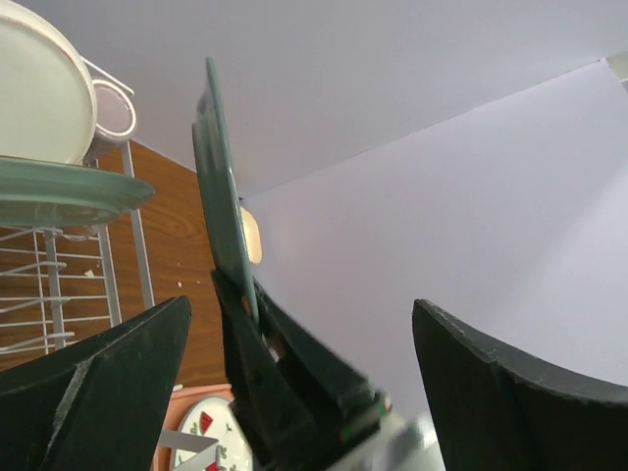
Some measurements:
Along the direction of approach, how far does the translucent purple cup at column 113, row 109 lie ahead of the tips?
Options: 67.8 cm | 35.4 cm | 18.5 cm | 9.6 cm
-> 35.4 cm
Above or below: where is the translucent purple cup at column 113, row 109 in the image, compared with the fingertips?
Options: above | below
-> above
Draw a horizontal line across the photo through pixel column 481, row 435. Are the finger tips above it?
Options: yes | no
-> yes
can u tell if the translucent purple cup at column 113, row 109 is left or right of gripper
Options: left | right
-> left
